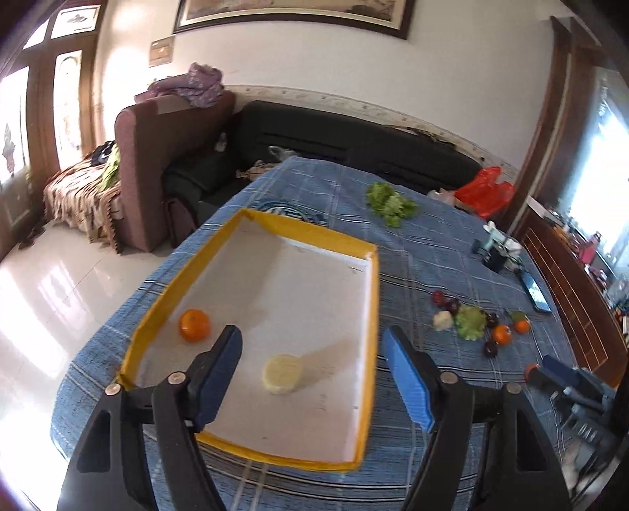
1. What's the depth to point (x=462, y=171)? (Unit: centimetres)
about 135.8 cm
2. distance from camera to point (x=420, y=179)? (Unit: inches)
about 55.7 in
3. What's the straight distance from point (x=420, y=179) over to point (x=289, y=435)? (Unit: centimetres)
about 159.8 cm
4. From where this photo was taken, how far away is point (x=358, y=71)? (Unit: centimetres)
about 127.5 cm
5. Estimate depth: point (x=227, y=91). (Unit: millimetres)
about 1381 mm
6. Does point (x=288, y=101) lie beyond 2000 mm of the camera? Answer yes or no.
no
